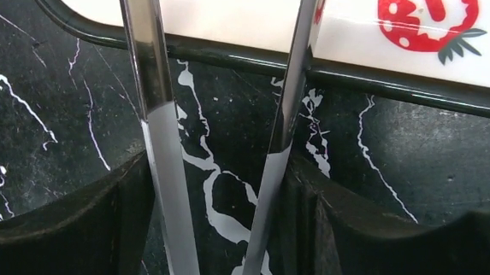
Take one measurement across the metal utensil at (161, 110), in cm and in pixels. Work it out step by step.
Physical size ≈ 1.1 cm
Edge pixels: (140, 114), (175, 108)
Apparent size = sqrt((175 - 140)^2 + (114 - 108)^2) = 36 px
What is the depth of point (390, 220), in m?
0.077
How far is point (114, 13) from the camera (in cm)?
14.6
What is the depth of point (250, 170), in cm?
15.9
